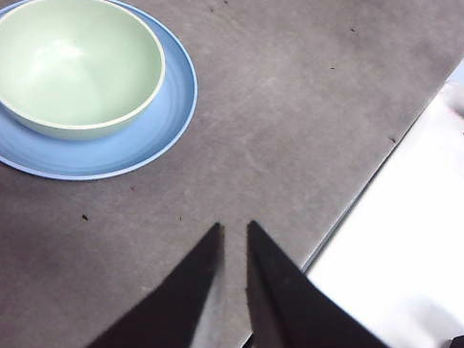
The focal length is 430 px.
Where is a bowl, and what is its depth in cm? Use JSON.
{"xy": [74, 63], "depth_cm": 40.7}
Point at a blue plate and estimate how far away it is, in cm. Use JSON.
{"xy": [34, 153], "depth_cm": 35.1}
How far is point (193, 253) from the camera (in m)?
0.101
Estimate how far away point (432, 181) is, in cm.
45.6
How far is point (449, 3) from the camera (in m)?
0.642
